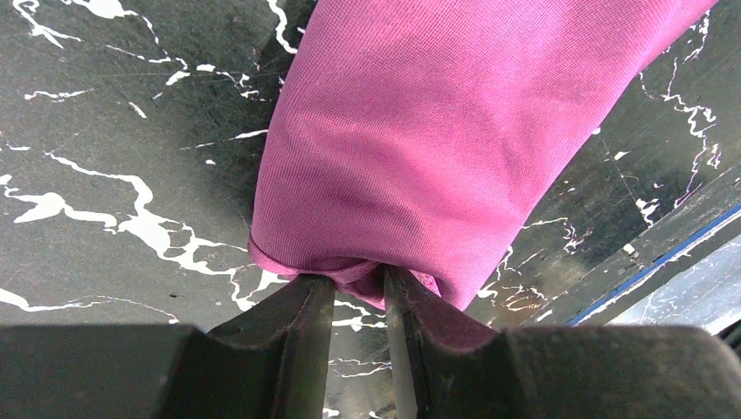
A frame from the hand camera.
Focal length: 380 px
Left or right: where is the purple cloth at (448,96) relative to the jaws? Right
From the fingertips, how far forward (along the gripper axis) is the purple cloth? About 7 mm
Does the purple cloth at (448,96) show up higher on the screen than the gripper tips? Yes
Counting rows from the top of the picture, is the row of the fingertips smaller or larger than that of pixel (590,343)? Smaller
